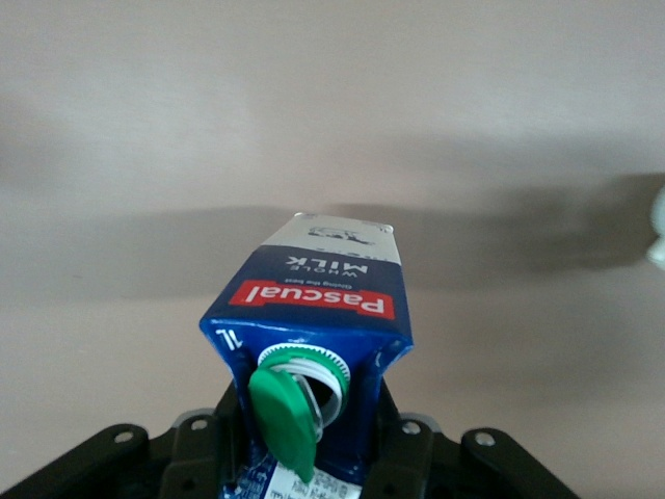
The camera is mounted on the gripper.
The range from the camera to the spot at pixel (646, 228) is 40.5 cm.
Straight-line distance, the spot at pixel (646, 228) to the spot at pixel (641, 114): 11.2 cm.
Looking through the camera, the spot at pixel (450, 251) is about 40.1 cm away.
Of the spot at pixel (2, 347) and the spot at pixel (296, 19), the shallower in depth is the spot at pixel (296, 19).
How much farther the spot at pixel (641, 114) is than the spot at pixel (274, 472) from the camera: 24.7 cm.
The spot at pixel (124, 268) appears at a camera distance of 39.0 cm.
